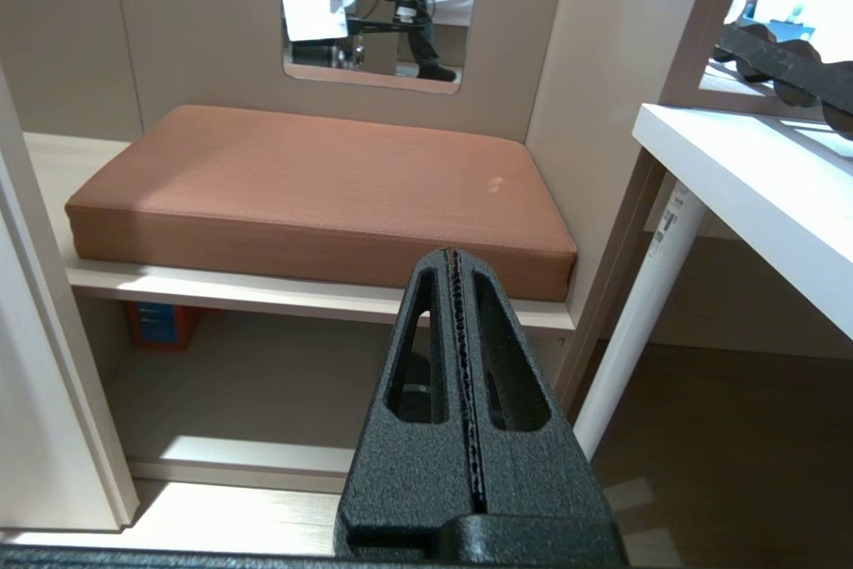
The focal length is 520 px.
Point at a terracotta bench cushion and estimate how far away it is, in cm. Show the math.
Location: (317, 186)
Edges: (92, 177), (563, 221)
Apparent size = sqrt((563 - 92)^2 + (221 - 177)^2) = 473 px
Real size: about 65.6 cm
Distance = focal length * real size / apparent size = 520 * 65.6 / 473 = 72.1 cm
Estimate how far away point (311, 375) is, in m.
1.047
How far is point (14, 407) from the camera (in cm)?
66.2
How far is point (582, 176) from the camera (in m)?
0.718
